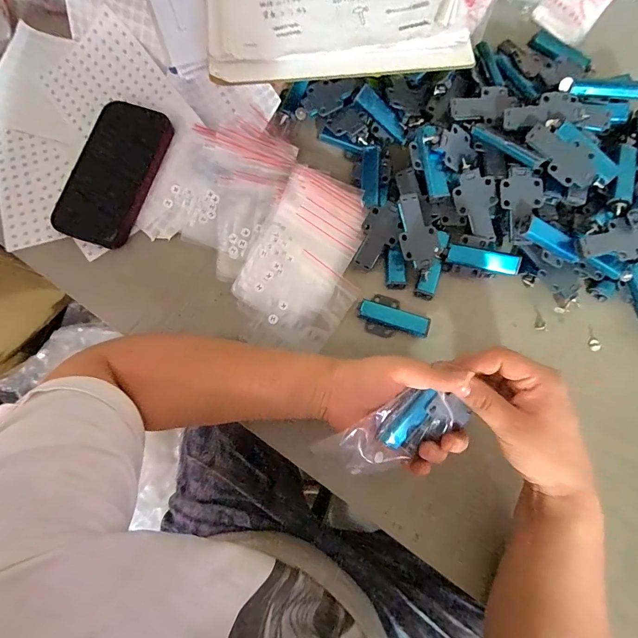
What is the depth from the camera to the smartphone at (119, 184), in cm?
39.3
